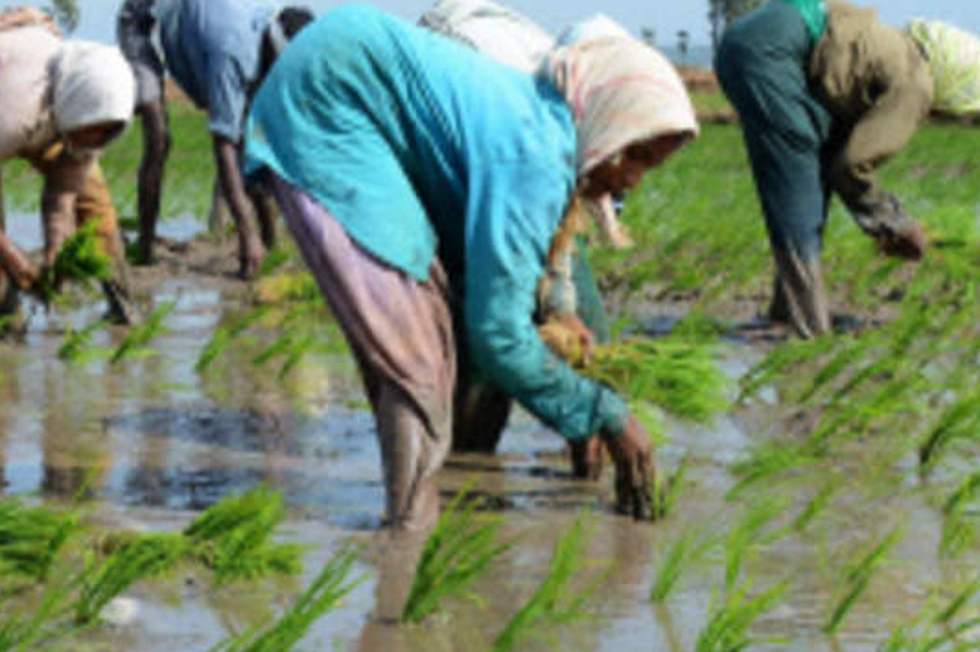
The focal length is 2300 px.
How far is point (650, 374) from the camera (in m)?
5.645
